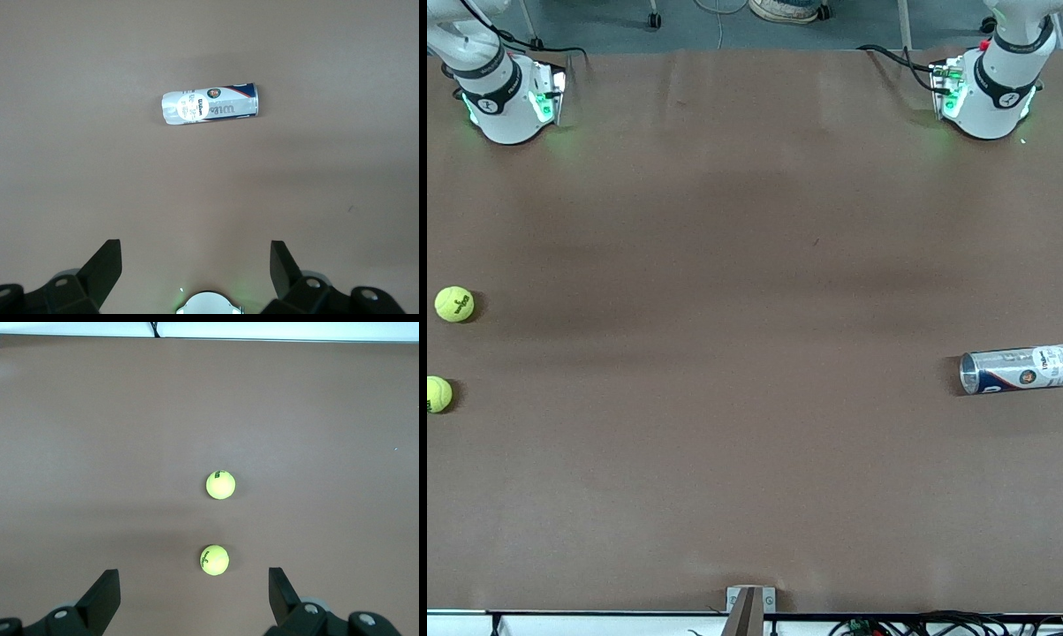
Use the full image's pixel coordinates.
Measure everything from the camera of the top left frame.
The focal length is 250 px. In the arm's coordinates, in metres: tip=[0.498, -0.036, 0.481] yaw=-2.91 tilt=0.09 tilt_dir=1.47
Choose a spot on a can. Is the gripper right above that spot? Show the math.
Can: pixel (210, 105)
Going straight down, the gripper lands at: (213, 151)
Offset right in the picture ≈ -0.003 m
Offset up in the picture ≈ 0.110 m
Picture right, in the arm's axes = (cos(yaw), sin(yaw)) = (cos(-2.91), sin(-2.91)) = (-0.973, -0.230)
Picture up, in the arm's axes = (-sin(yaw), cos(yaw)) = (0.230, -0.973)
Move = offset right × picture right + offset up × picture up = -0.003 × (-0.973, -0.230) + 0.110 × (0.230, -0.973) = (0.028, -0.106) m
New position = tip + move = (0.498, -0.036) + (0.028, -0.106) = (0.526, -0.142) m
Length of the move = √(0.028² + (-0.106)²) = 0.110 m
Lined up (within 0.02 m)? 0.110 ≥ 0.02, so no
